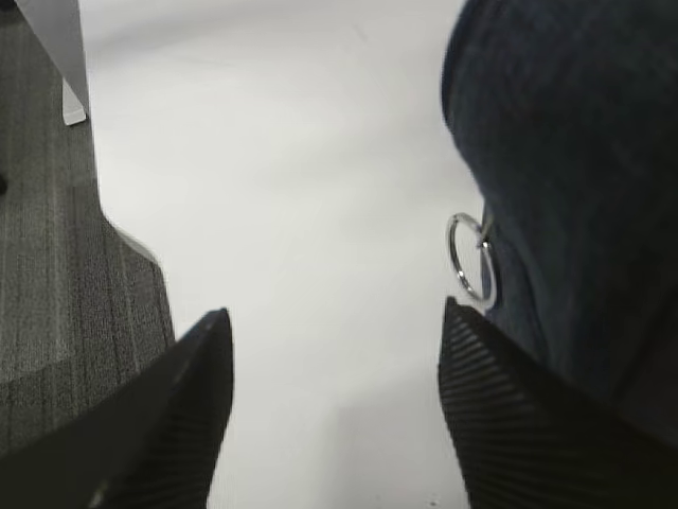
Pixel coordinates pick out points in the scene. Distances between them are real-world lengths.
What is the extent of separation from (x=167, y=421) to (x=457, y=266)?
0.167 meters

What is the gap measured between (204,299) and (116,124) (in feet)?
0.480

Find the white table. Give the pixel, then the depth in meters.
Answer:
(298, 159), 0.282 meters

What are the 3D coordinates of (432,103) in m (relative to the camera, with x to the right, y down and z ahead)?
(0.053, -0.076, 0.300)

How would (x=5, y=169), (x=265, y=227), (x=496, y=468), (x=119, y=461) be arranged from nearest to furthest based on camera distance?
1. (x=119, y=461)
2. (x=496, y=468)
3. (x=265, y=227)
4. (x=5, y=169)

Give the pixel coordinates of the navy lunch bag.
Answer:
[572, 159]

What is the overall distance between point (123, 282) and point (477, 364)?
1272mm

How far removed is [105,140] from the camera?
0.999 feet

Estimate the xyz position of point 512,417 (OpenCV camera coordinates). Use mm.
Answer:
(26, 28, 81)

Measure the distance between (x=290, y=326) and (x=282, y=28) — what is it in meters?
0.240

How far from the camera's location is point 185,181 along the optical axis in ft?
0.913

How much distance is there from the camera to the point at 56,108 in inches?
68.80

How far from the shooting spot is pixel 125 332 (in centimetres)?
115.4

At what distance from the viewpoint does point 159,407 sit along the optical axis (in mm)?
78

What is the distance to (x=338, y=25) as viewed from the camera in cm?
36.4

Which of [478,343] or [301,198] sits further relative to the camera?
[301,198]

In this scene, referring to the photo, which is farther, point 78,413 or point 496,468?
point 78,413

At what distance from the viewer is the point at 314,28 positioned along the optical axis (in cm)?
36.5

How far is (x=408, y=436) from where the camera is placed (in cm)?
18.5
